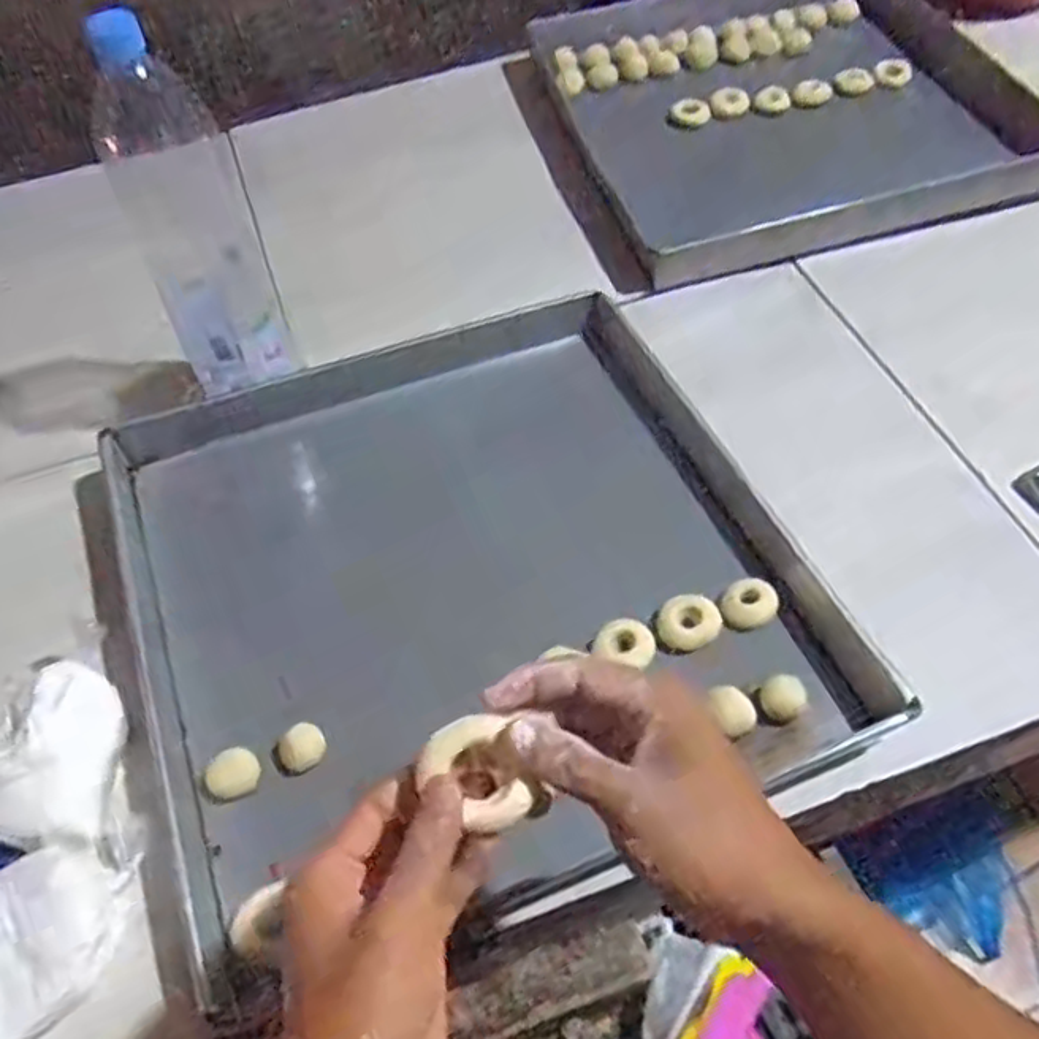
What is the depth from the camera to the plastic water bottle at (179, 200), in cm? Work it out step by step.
Edges: (102, 9), (263, 382)
True size across the line of sight ~ 30.0 cm
Size in pixels = sqrt((263 - 102)**2 + (382 - 9)**2) = 406 px
Focal length ~ 900 px
Distance = focal length * true size / size in pixels = 900 * 30.0 / 406 = 66.5 cm
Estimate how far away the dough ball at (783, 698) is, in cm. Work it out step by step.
Edges: (758, 698), (808, 698)
True size across the line of sight ~ 3.4 cm
Size in pixels = 808 - 758 = 50 px
Distance = focal length * true size / size in pixels = 900 * 3.4 / 50 = 61.2 cm
